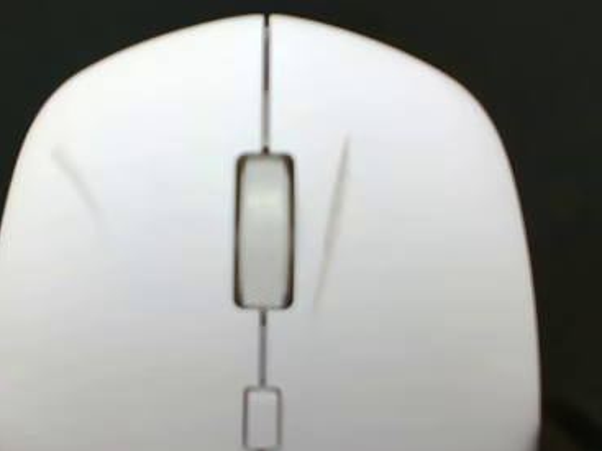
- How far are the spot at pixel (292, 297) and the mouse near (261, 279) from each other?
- 4 mm
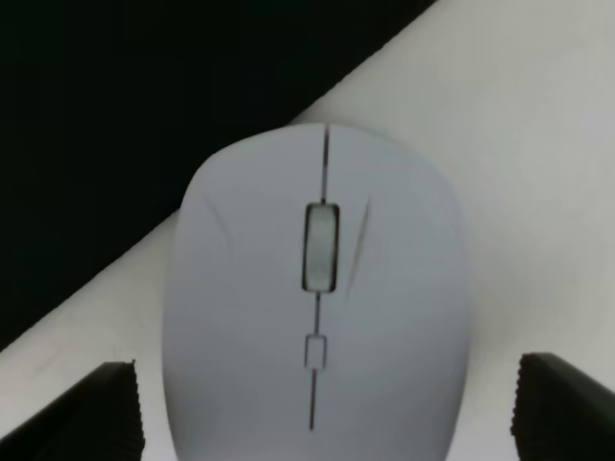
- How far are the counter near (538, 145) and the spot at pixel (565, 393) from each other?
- 54 mm
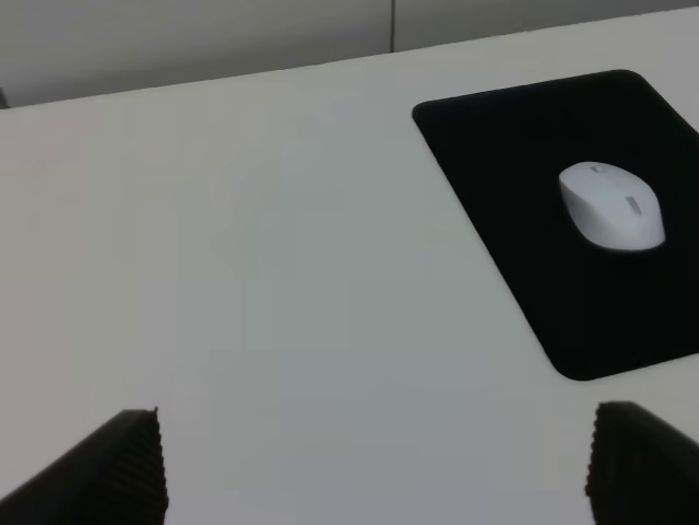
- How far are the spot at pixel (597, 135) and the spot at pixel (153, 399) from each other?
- 430 mm
